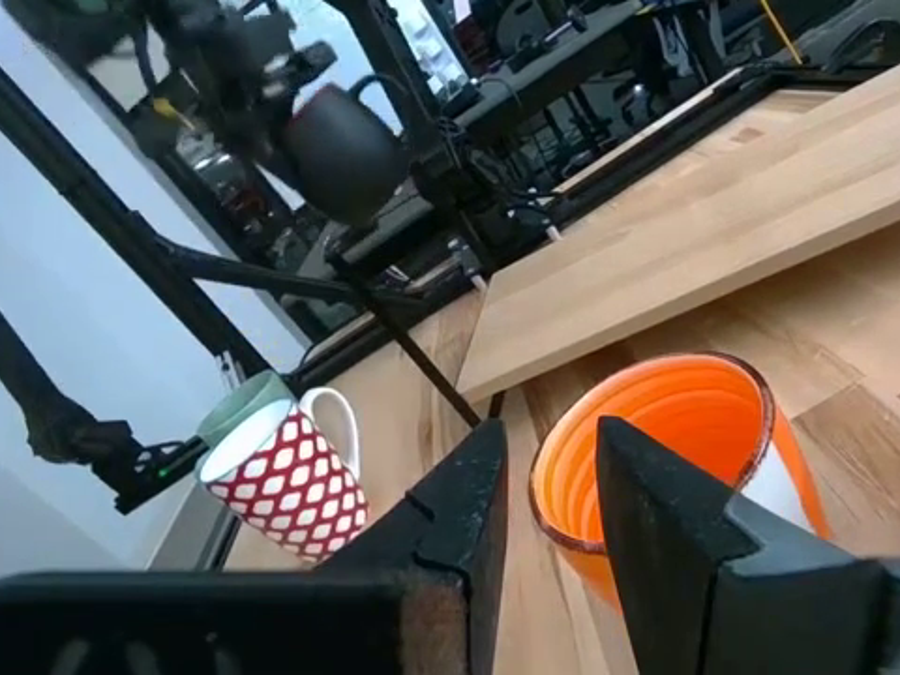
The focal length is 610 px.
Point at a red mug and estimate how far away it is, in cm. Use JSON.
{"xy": [278, 471], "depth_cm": 41.4}
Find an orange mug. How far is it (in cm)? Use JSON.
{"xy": [694, 396], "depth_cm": 23.0}
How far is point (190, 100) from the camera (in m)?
0.478
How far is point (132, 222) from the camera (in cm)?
68.8
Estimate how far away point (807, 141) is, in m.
0.448
